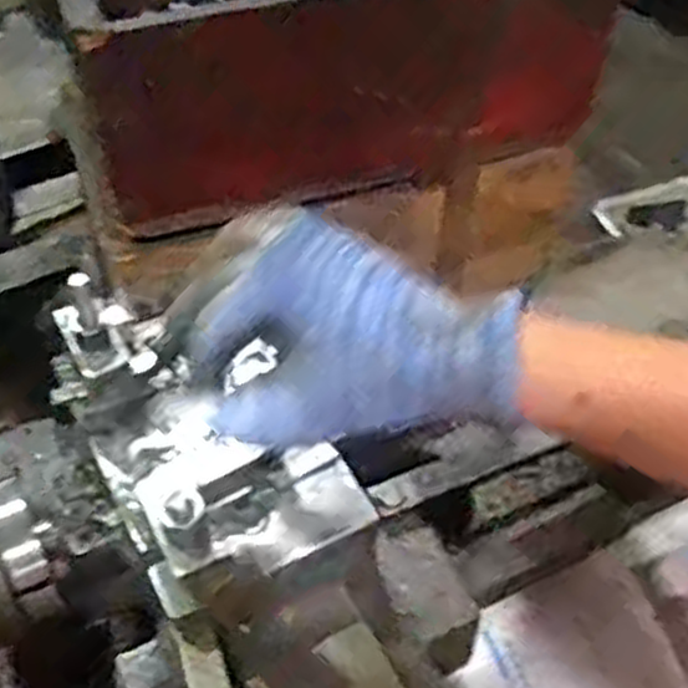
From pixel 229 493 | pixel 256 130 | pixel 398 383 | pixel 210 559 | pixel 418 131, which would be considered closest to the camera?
pixel 398 383

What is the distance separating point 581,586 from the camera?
0.632m

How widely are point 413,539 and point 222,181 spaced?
0.258 m

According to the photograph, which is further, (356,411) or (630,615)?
(630,615)

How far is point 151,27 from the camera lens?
0.544 meters

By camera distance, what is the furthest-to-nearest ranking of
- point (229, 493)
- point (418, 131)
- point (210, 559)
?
1. point (418, 131)
2. point (229, 493)
3. point (210, 559)

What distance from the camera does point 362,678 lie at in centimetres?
47.2

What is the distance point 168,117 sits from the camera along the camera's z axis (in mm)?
585

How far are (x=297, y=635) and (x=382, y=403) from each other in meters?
0.183

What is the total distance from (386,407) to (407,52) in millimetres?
342

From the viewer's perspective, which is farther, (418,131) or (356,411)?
(418,131)

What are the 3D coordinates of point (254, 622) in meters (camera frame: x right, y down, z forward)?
(-0.045, 0.138, 0.481)

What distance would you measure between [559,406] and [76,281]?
0.793ft

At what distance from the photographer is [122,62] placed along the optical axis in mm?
556

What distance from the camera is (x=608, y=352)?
0.378m

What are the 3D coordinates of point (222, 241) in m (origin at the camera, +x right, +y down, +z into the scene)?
(-0.050, -0.042, 0.393)

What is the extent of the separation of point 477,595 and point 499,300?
0.699 feet

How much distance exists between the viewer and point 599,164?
0.958 meters

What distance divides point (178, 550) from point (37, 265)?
556 millimetres

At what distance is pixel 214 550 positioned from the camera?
16.93 inches

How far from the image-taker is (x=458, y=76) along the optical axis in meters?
0.645

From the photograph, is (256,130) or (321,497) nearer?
(321,497)

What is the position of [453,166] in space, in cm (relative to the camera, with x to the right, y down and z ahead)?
(7.7, -12.7, 70.0)
